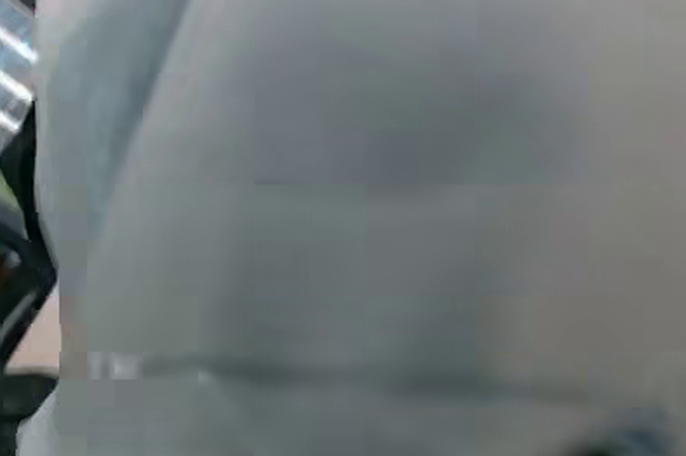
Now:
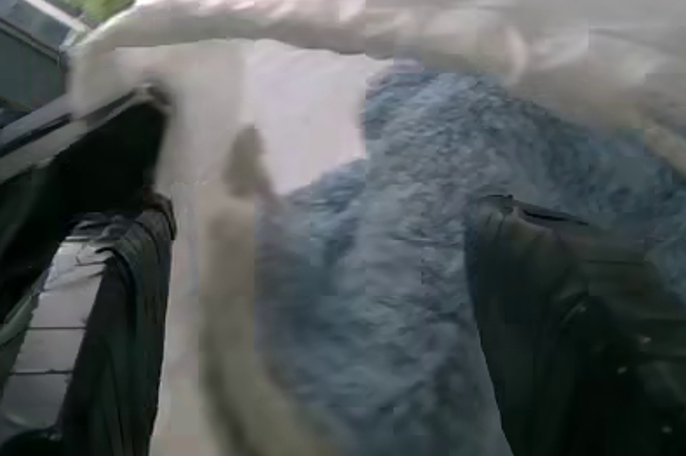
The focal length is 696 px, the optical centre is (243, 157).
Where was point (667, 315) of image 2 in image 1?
on the gripper
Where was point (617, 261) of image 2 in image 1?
on the gripper
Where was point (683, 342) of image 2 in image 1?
on the gripper
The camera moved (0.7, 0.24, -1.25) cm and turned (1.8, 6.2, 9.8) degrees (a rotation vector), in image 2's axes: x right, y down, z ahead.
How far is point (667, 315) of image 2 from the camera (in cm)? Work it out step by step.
Same point in image 1: it moves with the camera, so can't triangulate
Depth ≈ 6.5 cm
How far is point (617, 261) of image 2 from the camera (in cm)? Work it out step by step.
Same point in image 1: it moves with the camera, so can't triangulate
Depth ≈ 7.3 cm
